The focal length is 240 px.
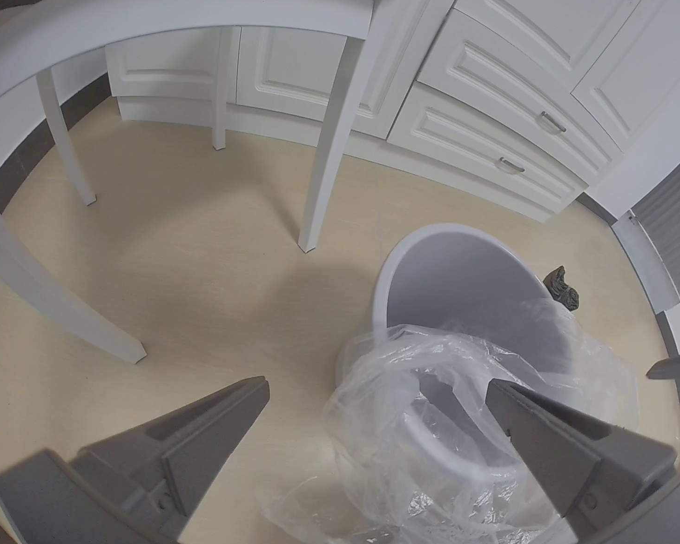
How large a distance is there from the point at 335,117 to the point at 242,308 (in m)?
0.300

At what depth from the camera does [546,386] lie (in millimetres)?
176

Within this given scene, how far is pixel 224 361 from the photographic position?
1.070 ft

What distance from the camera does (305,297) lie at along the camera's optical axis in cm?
40.7

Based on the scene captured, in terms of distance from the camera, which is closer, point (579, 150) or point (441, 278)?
point (441, 278)

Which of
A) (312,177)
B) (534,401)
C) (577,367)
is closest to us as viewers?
(534,401)

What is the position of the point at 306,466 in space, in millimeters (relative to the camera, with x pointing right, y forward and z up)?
(-53, 277, -264)

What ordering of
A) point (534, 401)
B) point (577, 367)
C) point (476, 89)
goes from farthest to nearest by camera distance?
point (476, 89), point (577, 367), point (534, 401)

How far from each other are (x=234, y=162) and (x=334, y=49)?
341 mm

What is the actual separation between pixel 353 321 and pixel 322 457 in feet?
0.703

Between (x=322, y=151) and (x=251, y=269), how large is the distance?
0.231 meters

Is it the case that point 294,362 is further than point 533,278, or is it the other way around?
point 294,362

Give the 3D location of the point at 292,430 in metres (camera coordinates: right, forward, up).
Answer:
(-0.070, 0.300, -0.218)

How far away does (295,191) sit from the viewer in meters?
0.529

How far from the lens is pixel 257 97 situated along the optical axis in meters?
0.499

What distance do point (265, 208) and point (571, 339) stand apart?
537mm

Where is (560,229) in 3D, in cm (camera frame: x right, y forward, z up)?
(105.3, 86.1, 20.5)

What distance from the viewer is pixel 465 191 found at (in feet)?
2.371

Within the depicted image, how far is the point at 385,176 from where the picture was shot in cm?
64.7

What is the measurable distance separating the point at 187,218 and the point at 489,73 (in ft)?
2.351

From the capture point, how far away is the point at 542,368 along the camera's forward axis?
7.66 inches

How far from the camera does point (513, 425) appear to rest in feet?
0.211

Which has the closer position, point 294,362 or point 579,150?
point 294,362
